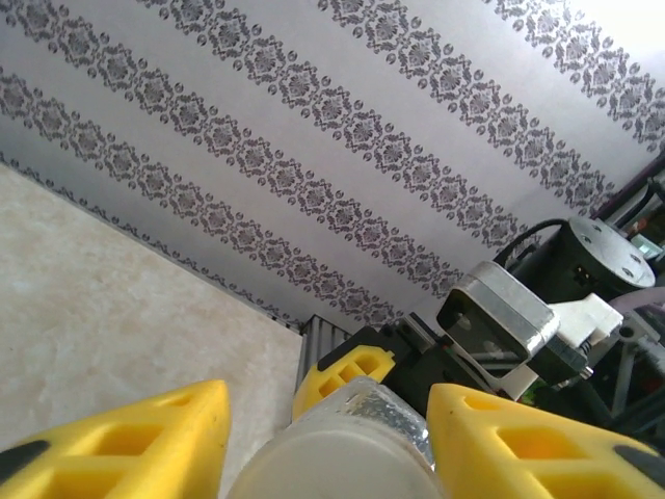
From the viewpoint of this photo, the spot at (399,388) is 0.234 meters away.
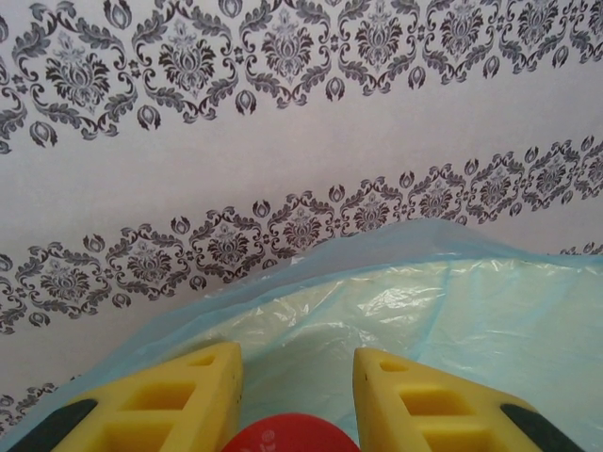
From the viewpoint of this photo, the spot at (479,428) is 0.058 meters away.
